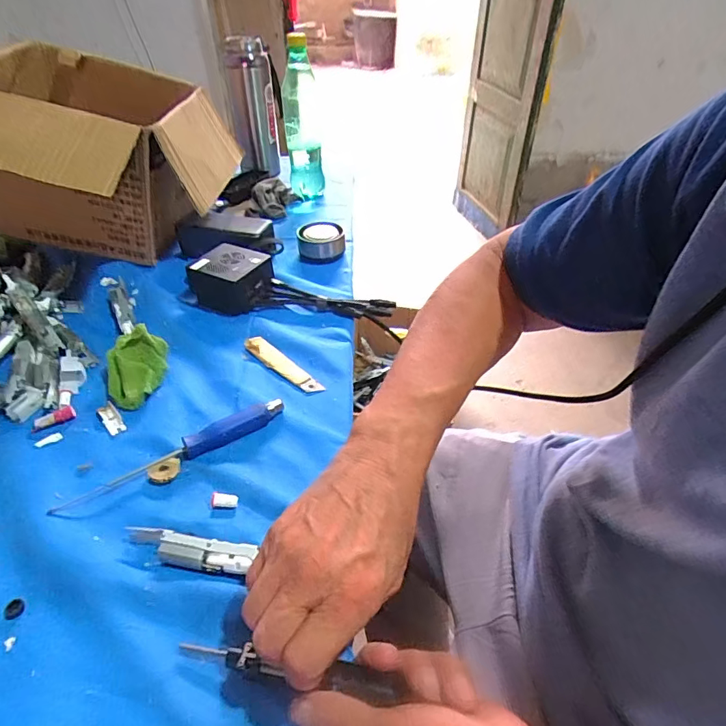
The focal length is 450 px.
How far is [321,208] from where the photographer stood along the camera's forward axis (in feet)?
2.540

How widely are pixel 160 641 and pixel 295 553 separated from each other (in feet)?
0.386

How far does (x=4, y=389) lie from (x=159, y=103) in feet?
1.695

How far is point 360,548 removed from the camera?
24.2 cm

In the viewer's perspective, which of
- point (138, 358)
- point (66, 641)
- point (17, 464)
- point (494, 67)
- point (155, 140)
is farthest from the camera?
point (494, 67)

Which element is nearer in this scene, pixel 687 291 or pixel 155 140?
pixel 687 291

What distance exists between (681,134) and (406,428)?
0.225 meters

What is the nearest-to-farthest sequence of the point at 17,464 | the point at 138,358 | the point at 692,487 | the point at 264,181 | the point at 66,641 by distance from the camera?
the point at 692,487, the point at 66,641, the point at 17,464, the point at 138,358, the point at 264,181

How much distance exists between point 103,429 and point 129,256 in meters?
0.297

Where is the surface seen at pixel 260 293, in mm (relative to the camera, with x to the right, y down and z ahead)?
(-124, -85, 548)

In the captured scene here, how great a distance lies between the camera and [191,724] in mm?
253

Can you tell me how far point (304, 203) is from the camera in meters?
0.776

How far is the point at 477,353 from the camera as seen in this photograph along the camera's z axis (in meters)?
0.346

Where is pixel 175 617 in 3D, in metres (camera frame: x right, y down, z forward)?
(-0.119, 0.162, 0.288)

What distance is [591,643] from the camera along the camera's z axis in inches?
11.41

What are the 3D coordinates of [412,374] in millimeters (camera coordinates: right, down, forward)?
(35, 8, 319)

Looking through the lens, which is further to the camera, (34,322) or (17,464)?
(34,322)

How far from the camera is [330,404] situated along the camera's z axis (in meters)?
0.434

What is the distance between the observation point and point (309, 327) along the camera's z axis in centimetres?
52.5

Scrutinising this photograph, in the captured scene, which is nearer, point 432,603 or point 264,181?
point 432,603

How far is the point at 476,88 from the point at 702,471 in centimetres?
193.4

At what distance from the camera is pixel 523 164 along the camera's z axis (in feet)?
5.598

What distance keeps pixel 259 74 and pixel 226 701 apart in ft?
2.823
